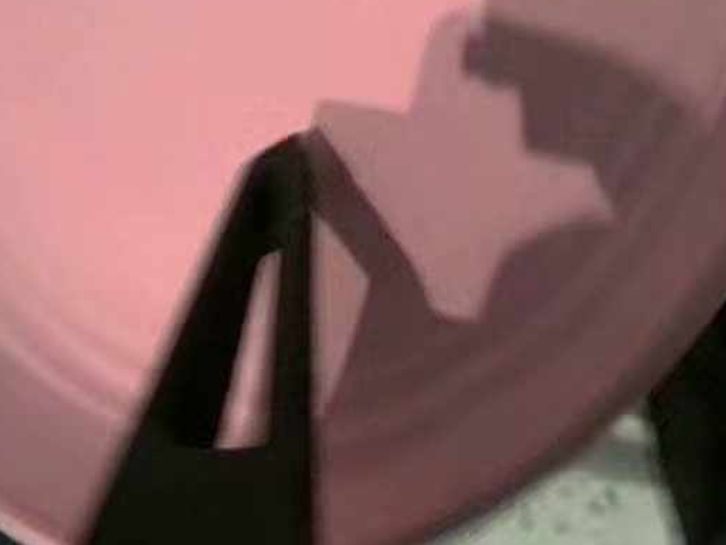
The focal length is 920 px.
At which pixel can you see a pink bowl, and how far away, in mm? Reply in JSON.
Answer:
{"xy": [111, 43], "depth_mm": 162}

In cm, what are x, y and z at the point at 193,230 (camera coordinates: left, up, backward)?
(2.8, 0.7, -15.6)

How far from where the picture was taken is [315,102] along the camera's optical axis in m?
0.141

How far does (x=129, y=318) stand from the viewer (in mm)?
162

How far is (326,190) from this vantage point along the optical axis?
0.141 m

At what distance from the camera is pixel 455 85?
5.04 inches

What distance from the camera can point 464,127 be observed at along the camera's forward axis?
128 mm

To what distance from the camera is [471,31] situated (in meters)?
0.125

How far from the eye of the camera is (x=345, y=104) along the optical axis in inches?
5.44

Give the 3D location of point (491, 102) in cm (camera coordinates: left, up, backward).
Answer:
(-1.8, 2.3, -12.5)

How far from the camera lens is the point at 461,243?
0.421ft
